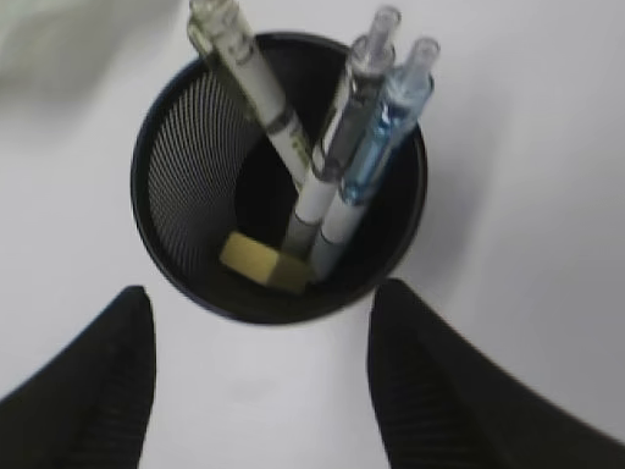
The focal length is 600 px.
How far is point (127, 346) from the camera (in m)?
0.10
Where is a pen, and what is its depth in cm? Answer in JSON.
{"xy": [219, 29], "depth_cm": 15.2}
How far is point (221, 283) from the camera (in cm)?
19.3
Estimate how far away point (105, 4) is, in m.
0.28
